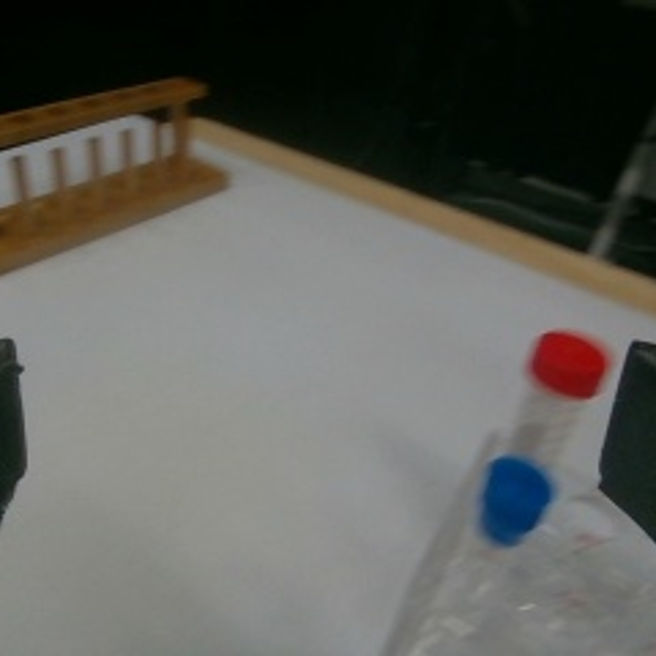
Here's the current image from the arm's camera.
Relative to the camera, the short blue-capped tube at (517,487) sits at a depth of 14 cm.
